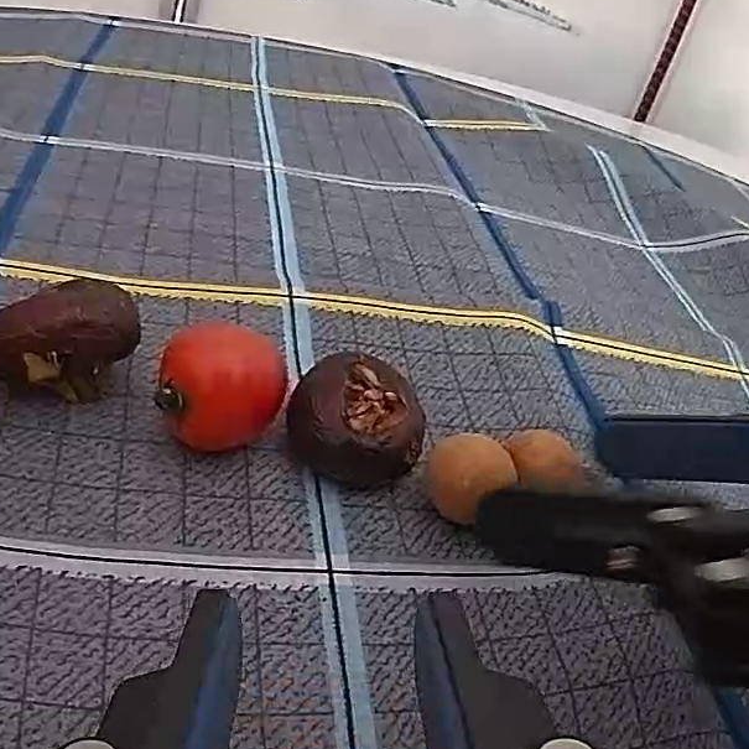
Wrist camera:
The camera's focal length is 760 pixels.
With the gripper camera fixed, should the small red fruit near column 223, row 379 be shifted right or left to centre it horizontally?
right
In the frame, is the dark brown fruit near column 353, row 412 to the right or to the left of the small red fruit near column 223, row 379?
right
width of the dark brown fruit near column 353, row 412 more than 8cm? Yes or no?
no
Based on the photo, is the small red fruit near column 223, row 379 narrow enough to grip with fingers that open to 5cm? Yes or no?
yes
